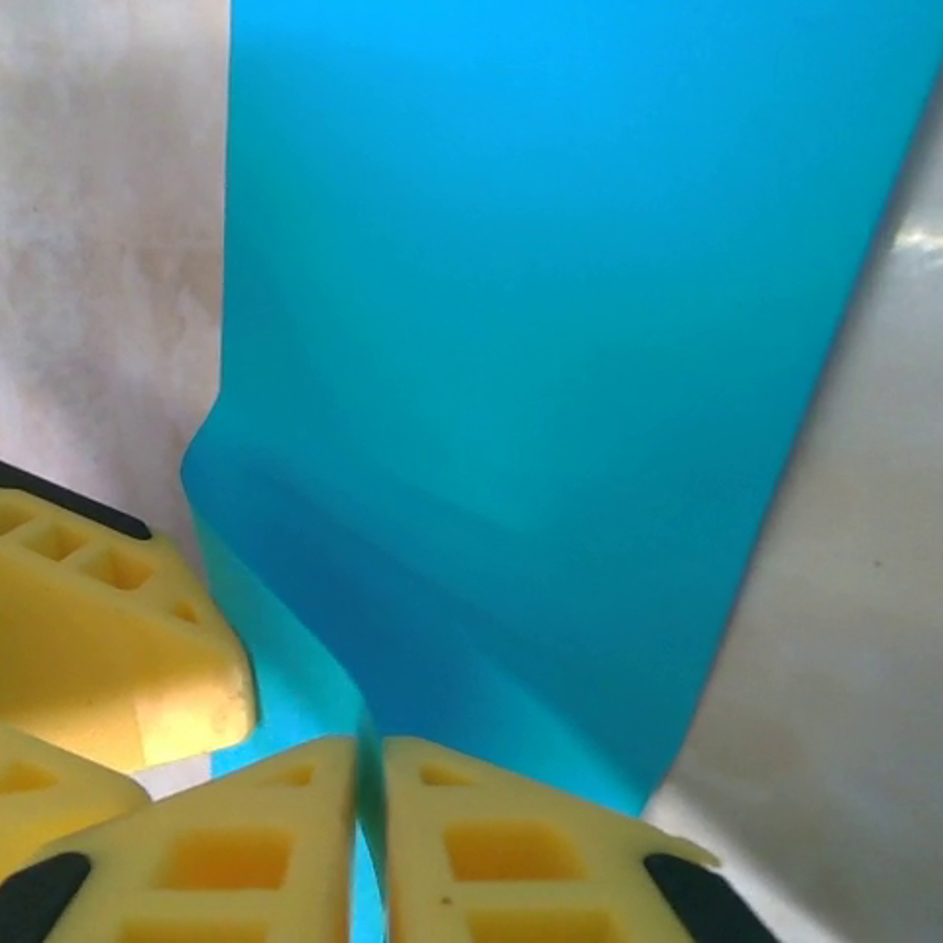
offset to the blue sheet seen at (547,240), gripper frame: 20 mm right, 59 mm up and 21 mm forward
